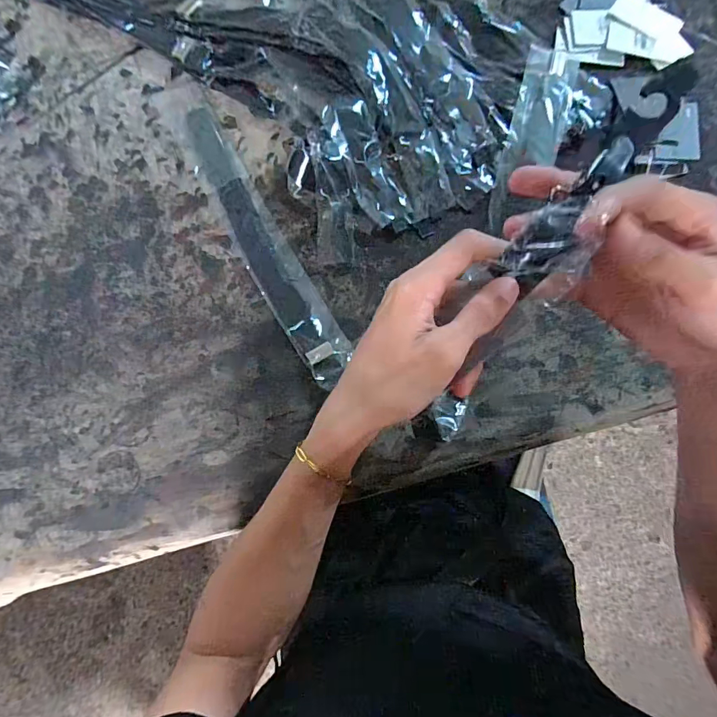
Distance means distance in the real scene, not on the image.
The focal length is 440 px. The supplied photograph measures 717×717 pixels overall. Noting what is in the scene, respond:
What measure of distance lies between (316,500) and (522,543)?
0.825 ft

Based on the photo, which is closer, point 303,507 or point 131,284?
point 303,507

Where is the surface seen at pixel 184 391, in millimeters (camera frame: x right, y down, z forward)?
(-175, 36, 446)

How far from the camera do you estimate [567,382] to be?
411 millimetres

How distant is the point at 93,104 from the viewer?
53.1 centimetres

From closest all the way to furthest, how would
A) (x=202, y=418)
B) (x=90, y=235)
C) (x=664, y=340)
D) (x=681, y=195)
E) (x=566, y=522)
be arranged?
1. (x=681, y=195)
2. (x=664, y=340)
3. (x=202, y=418)
4. (x=90, y=235)
5. (x=566, y=522)

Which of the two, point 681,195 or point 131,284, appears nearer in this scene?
point 681,195

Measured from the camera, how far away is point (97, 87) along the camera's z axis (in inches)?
20.97

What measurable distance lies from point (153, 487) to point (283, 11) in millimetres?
498

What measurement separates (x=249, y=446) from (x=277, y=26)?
42.7 centimetres

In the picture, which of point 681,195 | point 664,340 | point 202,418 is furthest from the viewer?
point 202,418

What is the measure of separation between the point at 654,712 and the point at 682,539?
1044 mm

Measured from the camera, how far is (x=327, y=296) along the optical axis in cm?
45.4

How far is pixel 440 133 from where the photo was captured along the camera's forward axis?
444mm

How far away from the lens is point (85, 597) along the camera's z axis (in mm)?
1169

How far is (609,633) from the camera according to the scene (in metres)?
1.029

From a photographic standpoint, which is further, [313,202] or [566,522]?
[566,522]

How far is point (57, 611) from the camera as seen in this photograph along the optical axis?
46.32 inches

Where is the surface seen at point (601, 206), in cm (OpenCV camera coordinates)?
(11.1, -6.8, 20.4)

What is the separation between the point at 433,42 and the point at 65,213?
425 millimetres

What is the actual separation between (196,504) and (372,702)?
0.776 ft

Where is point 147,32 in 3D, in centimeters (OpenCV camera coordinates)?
(-23.6, -36.2, 52.9)

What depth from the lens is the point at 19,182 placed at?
518mm
